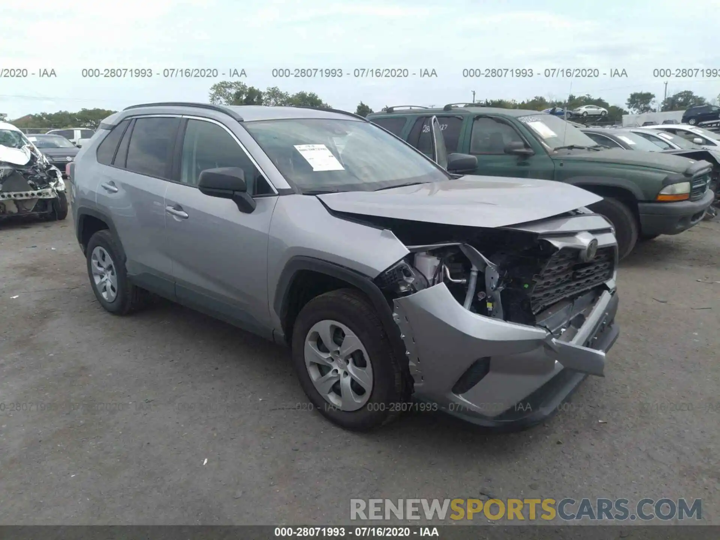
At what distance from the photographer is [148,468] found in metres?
3.00

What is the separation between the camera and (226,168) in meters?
3.41

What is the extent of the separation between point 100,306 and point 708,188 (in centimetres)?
745

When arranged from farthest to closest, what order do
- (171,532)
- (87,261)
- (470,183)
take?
(87,261)
(470,183)
(171,532)

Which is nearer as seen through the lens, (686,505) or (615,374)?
(686,505)

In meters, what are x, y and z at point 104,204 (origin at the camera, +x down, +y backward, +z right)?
(-0.55, -4.76, -2.13)

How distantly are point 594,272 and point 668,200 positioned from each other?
3.68 meters

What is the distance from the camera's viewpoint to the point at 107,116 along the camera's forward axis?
5.14 meters

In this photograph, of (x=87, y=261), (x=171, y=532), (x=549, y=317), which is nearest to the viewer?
(x=171, y=532)

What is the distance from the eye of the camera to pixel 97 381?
398 cm

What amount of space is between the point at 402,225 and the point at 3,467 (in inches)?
96.9

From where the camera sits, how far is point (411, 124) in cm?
765

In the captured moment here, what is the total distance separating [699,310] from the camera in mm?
5258

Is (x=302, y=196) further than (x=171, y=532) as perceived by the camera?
Yes

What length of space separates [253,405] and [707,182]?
644 centimetres

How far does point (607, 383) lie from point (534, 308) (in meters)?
1.29

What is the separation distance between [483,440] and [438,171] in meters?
2.08

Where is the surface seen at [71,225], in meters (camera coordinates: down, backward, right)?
(-0.78, -9.96, -5.02)

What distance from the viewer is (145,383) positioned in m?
3.93

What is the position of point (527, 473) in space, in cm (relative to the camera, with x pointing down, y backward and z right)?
(104, -294, 86)

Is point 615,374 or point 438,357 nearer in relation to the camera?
point 438,357

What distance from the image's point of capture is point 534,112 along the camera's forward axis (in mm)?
7566

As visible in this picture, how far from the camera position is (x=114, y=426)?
134 inches
